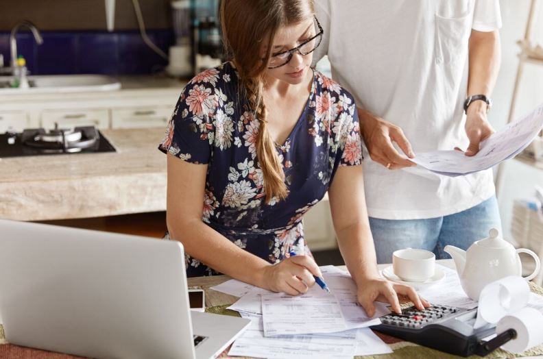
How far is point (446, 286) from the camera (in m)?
1.418
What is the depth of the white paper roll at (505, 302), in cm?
123.8
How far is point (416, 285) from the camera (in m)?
1.487
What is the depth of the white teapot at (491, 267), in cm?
134.4
